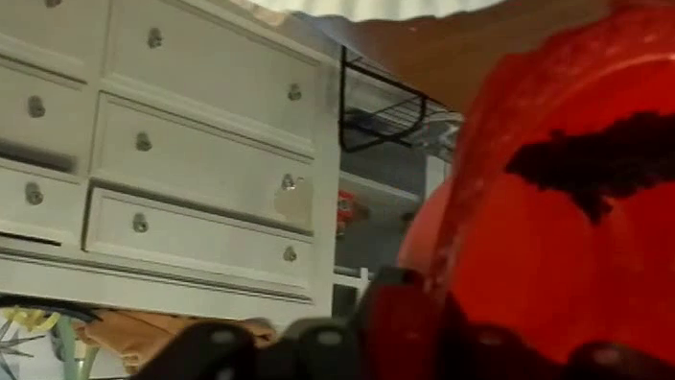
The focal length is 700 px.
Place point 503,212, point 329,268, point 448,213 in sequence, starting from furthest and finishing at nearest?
point 329,268 → point 503,212 → point 448,213

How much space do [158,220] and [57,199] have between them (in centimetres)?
26.1

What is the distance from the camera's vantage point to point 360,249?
258.5cm

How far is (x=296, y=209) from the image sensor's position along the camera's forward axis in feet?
6.685

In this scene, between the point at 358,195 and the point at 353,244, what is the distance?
0.198 metres

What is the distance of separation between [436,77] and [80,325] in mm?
1504

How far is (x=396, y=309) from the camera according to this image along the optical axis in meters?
0.135

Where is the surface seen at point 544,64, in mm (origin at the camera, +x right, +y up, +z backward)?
(41, 25, -146)

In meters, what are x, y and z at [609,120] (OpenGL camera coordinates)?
(0.065, 0.017, -0.180)

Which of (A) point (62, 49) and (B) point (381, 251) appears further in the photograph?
(B) point (381, 251)

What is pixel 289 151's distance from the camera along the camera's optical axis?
204.6 cm

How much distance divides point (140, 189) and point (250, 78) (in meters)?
0.488

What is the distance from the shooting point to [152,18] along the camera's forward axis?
1.803 meters

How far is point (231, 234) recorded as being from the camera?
186.6 centimetres

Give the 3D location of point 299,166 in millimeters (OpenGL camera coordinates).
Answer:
(-113, 68, -2063)

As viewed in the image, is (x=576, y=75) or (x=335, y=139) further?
(x=335, y=139)

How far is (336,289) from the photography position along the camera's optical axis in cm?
221.8

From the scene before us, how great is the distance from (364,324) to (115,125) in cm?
165.0

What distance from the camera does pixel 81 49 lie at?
165.3 cm

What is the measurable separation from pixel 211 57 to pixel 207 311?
685mm

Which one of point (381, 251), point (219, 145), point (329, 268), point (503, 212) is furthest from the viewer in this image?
point (381, 251)

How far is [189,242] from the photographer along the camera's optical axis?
5.796 ft

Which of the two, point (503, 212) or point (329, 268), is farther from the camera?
point (329, 268)
